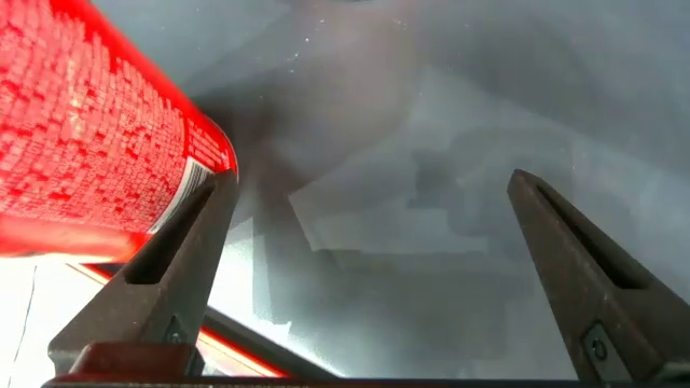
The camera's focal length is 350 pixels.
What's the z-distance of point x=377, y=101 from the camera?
Somewhere near 6.1 in.
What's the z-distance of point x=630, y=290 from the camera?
Somewhere near 2.9 in.
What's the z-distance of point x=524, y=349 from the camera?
Somewhere near 5.2 in.
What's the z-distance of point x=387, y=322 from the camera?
Somewhere near 5.3 in.
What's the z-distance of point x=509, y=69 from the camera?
Somewhere near 6.2 in.
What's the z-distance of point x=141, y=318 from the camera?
Somewhere near 2.7 in.
